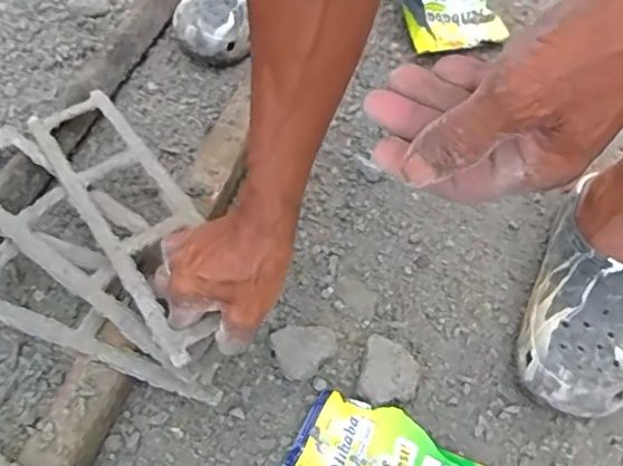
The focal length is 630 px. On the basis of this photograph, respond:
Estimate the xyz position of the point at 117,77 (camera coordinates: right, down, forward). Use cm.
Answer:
(-23.3, -18.7, 75.4)

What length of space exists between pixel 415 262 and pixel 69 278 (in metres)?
0.335

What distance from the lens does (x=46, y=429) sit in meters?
0.501

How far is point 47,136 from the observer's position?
0.665m

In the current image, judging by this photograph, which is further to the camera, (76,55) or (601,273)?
(76,55)

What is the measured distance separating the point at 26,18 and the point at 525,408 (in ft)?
2.499

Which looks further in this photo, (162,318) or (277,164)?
(162,318)

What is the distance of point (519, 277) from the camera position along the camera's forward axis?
2.105 ft

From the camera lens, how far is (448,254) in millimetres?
655

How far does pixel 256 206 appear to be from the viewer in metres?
0.427

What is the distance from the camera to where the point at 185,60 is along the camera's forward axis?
792mm

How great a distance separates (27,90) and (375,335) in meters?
0.508

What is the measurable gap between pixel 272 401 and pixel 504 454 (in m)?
0.207

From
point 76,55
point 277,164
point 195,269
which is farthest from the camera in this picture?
point 76,55

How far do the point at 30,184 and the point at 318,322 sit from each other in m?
0.338

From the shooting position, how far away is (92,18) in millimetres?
814

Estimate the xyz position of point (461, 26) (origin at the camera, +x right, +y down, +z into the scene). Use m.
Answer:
(0.197, -0.271, 0.822)

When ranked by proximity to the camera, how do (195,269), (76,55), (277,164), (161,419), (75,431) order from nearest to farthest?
(277,164), (195,269), (75,431), (161,419), (76,55)

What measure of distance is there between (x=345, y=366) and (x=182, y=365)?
0.575 feet

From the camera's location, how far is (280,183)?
410 mm

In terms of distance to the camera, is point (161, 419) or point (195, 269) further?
point (161, 419)

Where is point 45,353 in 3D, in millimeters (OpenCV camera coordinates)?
(-248, 113, 584)

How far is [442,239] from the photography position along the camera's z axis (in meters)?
0.665
